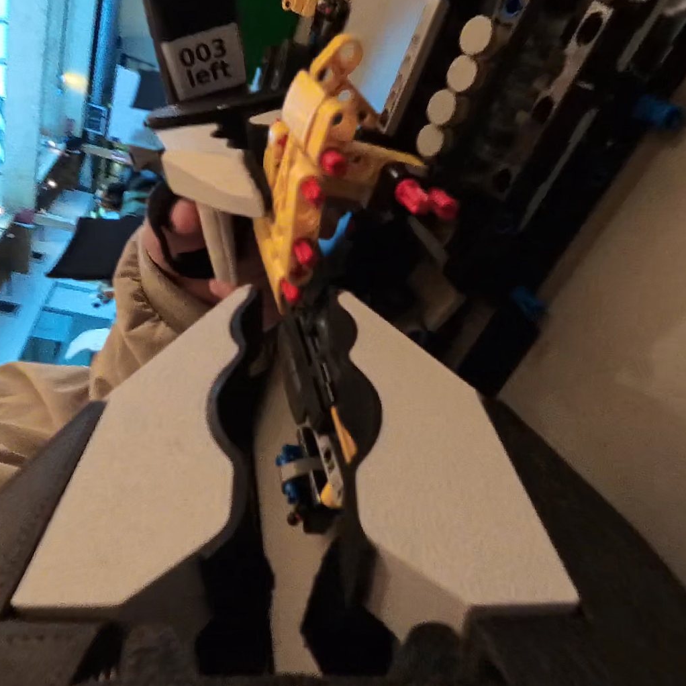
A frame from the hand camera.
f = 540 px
The spot at pixel (21, 493) lies at roughly 7.4 cm from the camera.
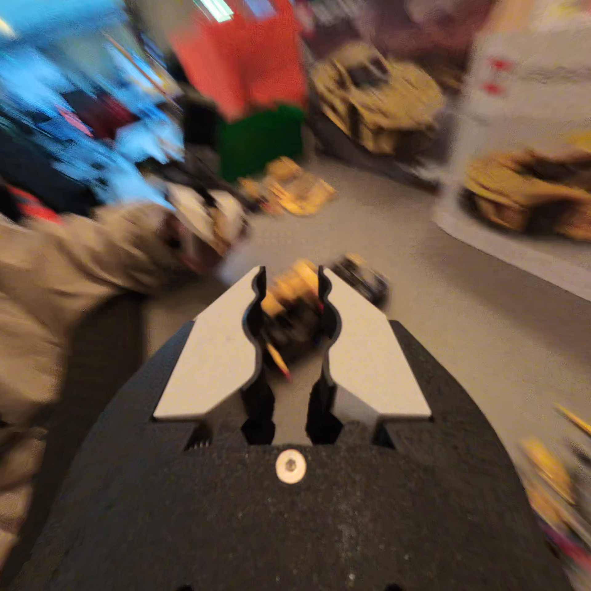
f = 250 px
The spot at pixel (285, 100) lies at roughly 74.1 cm from the camera.
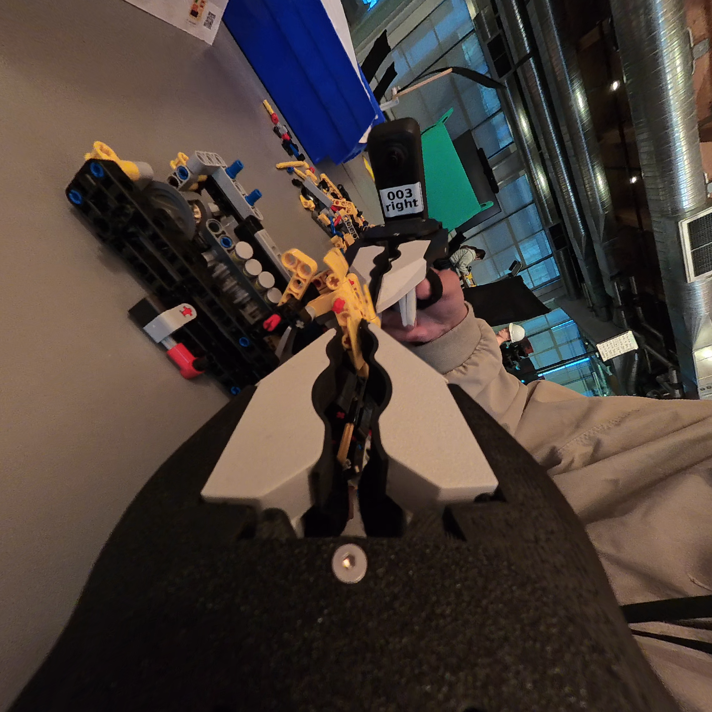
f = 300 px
The spot at pixel (642, 405) lies at roughly 39.9 cm from the camera.
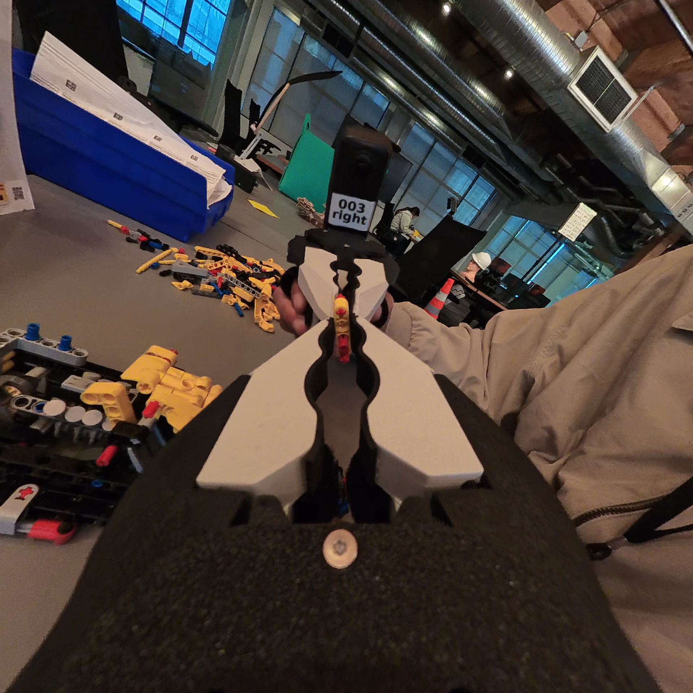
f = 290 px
The spot at pixel (692, 643) lies at roughly 18.6 cm from the camera.
